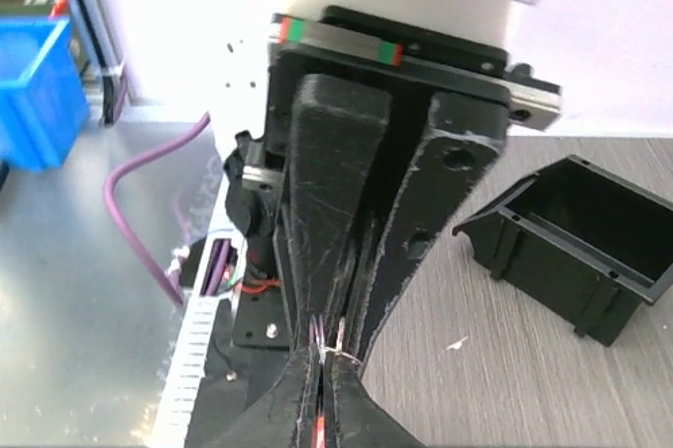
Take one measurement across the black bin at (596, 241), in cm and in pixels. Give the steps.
Physical span: about 13.2 cm
Opposite edges: (539, 300), (620, 178)
Span in pixels = sqrt((620 - 539)^2 + (300 - 178)^2) = 146 px
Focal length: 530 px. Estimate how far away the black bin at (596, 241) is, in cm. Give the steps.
Depth = focal length * physical span / span in pixels = 530 * 13.2 / 146 = 47.9 cm
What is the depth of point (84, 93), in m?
0.668
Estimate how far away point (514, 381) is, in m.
0.427
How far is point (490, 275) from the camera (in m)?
0.498
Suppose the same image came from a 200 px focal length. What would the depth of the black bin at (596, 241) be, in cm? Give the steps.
Depth = focal length * physical span / span in pixels = 200 * 13.2 / 146 = 18.1 cm
